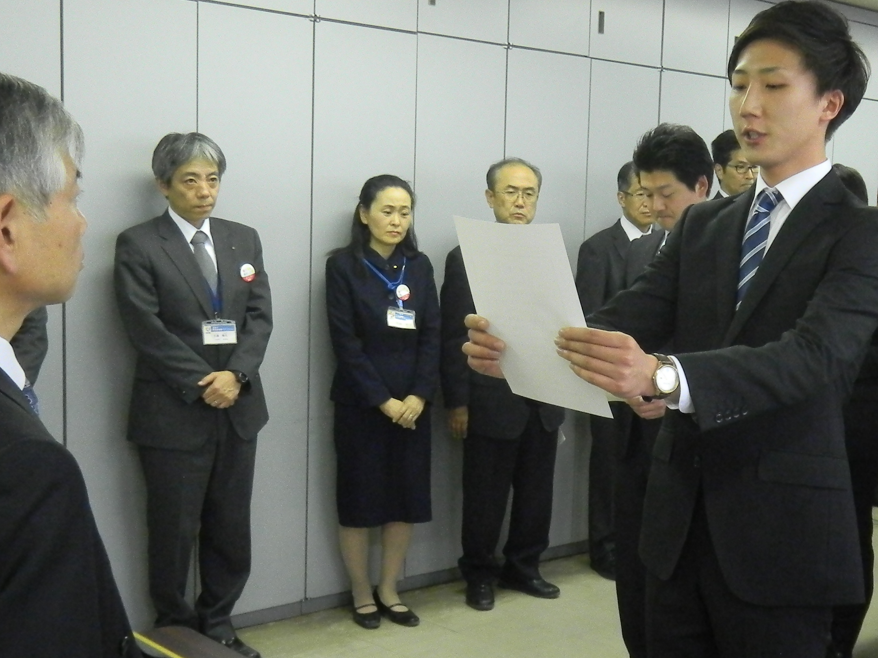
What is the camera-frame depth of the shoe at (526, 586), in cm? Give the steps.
Opposite edges: (501, 576), (560, 593)
Real size across the view ~ 24.2 cm
Apparent size = sqrt((560 - 501)**2 + (593 - 576)**2) = 61 px
Focal length ~ 1380 px
Distance from the camera = focal length * real size / apparent size = 1380 * 24.2 / 61 = 547.5 cm
